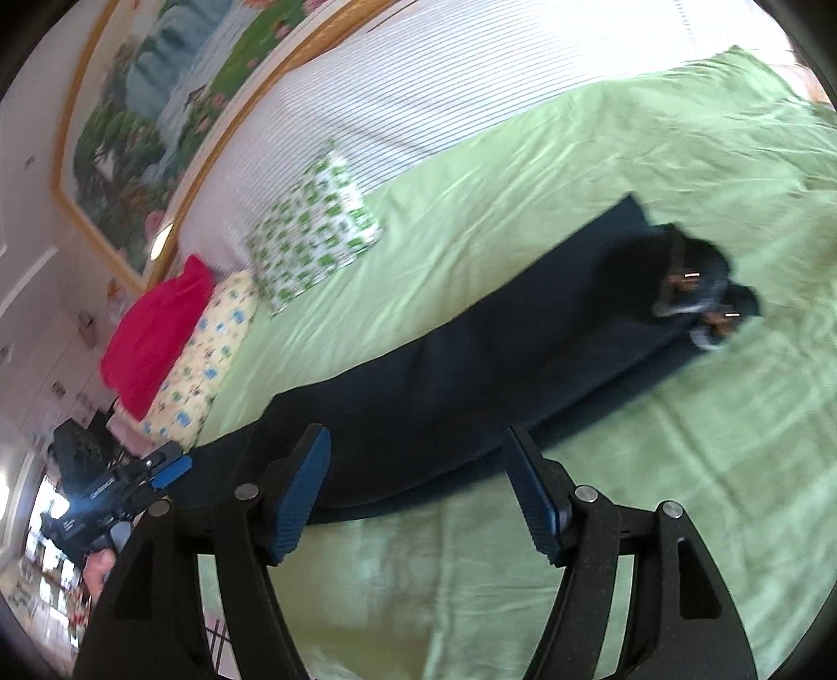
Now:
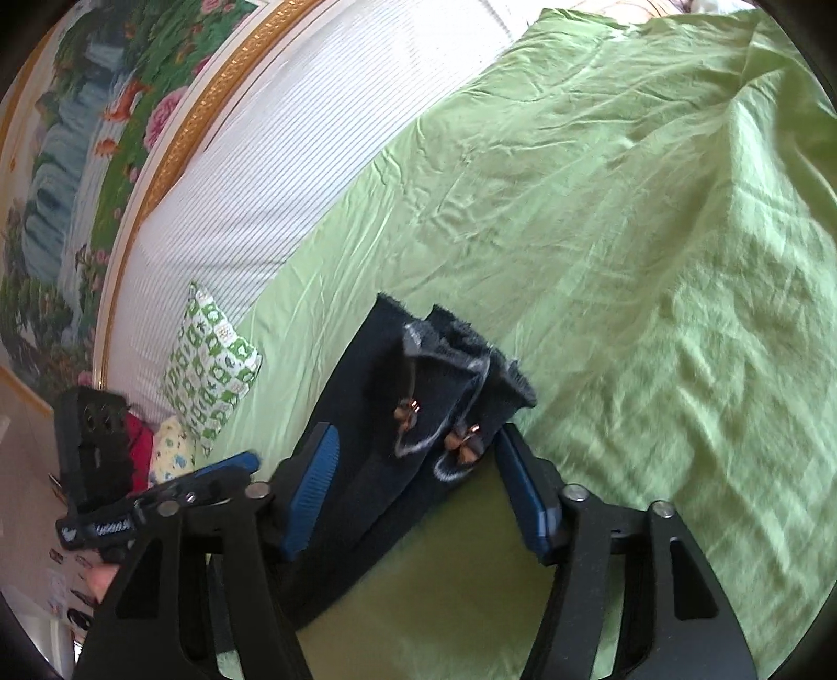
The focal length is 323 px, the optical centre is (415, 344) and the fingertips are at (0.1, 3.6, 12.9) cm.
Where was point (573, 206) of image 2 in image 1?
[767, 208]
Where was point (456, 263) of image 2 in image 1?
[668, 205]
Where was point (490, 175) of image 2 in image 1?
[696, 155]
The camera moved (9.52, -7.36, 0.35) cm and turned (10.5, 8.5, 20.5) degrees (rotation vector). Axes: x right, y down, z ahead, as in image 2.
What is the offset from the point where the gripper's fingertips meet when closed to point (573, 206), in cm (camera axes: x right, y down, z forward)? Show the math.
Same point in image 1: (767, 208)
Lens distortion: too large to triangulate
Depth: about 15.1 cm
Right of the camera: about 8.7 cm
Down from the camera: about -7.6 cm
Offset = (right, down, depth) - fingertips = (8.7, -7.6, 15.1) - (0.1, 3.6, 12.9) = (8.6, -11.2, 2.2) cm
Is that point where the fingertips would close? no
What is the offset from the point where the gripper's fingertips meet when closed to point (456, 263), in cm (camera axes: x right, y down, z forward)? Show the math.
Same point in image 1: (668, 205)
Lens distortion: too large to triangulate
Depth: about 21.8 cm
Right of the camera: about 2.9 cm
Down from the camera: about -5.6 cm
Offset = (right, down, depth) - fingertips = (2.9, -5.6, 21.8) - (0.1, 3.6, 12.9) = (2.8, -9.2, 8.9) cm
Is that point where the fingertips would close? no
